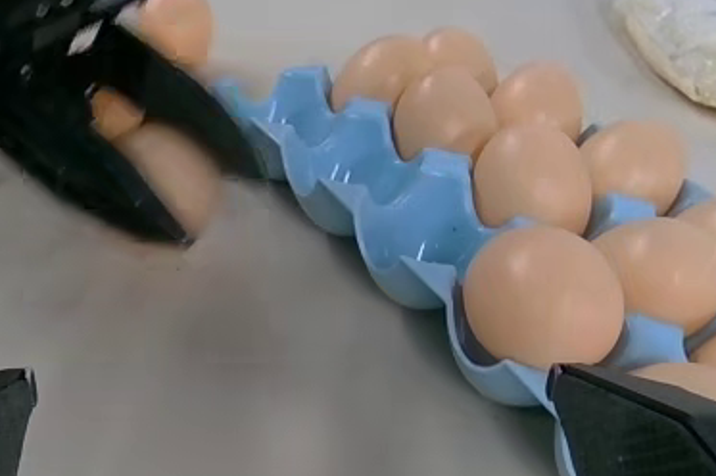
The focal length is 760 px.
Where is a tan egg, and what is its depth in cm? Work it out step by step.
Position in the image: (672, 265)
Edges: (645, 221), (698, 327)
Size in pixels = √((698 - 645)² + (327 - 221)²) = 119 px
Actual size ≈ 3.6 cm
Depth = focal length × actual size / size in pixels = 760 × 3.6 / 119 = 23.0 cm
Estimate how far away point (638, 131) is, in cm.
28.7
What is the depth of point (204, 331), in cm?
24.0
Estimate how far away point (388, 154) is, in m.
0.288
